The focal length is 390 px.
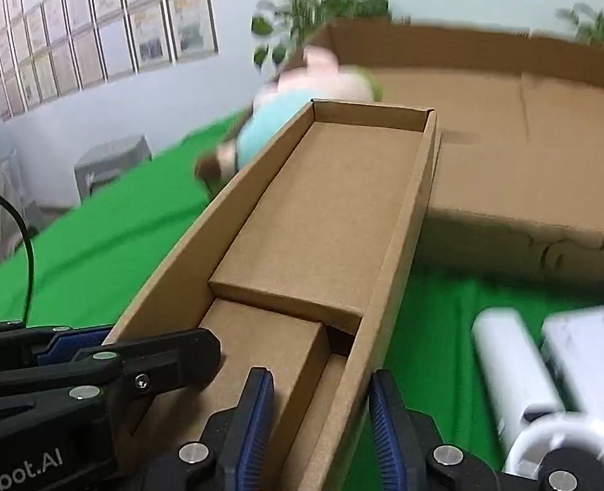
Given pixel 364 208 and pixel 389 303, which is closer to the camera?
pixel 389 303

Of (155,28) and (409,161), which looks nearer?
(409,161)

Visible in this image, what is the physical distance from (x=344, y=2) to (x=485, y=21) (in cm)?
43.5

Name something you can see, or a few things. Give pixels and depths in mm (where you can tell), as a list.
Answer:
- white hand-held fan [543,408]
- large open cardboard box [573,194]
- long narrow cardboard box [334,194]: 194 mm

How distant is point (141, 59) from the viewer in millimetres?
1601

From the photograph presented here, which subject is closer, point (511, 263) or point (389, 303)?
point (389, 303)

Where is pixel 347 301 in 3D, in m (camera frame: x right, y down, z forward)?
(0.017, 0.021, 0.145)

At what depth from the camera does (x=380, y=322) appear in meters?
0.118

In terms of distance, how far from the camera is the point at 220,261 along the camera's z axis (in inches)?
6.66

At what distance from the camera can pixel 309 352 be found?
0.140m

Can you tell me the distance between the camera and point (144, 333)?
0.131 meters

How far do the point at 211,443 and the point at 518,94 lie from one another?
52.5cm

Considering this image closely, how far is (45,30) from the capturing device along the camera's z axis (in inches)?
67.69

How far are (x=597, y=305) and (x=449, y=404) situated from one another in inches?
6.36

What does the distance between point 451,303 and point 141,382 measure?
235mm

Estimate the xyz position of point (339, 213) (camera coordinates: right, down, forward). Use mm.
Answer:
(18, -15, 183)

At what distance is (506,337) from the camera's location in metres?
0.210

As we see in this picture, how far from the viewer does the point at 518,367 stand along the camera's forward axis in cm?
18.4
